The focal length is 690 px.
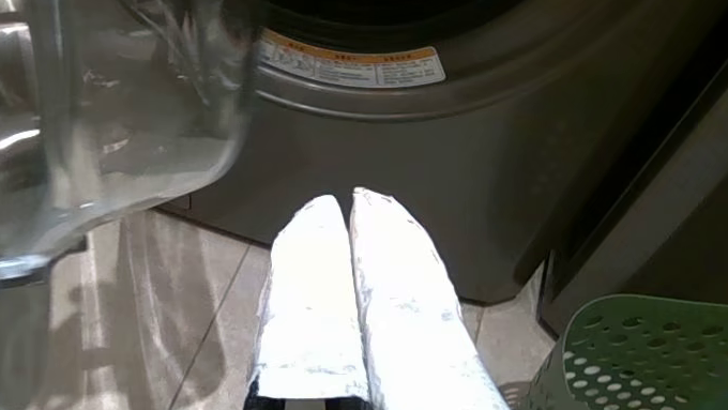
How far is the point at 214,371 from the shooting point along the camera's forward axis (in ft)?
2.873

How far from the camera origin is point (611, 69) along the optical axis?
0.635m

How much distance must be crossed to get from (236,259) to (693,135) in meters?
0.599

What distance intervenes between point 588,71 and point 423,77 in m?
0.158

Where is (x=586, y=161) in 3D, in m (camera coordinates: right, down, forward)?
(0.222, -0.043, 0.734)

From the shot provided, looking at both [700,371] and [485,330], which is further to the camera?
[485,330]

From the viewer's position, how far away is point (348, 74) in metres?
0.734

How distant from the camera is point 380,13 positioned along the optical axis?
75.0 cm

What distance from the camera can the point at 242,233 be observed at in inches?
38.74

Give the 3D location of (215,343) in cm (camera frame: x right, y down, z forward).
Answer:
(-20.1, 18.5, 90.3)

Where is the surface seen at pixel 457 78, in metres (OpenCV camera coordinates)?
(0.089, -0.124, 0.706)

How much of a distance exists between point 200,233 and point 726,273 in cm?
66.9

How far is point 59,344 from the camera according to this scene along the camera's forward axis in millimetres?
855

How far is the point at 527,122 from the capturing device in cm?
70.5

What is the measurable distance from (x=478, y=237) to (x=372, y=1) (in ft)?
1.013

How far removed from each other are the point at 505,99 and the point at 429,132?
0.297 feet

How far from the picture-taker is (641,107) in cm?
68.2

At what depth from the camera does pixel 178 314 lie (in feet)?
3.009

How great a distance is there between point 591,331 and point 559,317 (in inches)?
12.43

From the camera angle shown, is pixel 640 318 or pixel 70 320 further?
pixel 70 320

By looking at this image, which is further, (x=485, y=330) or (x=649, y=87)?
(x=485, y=330)
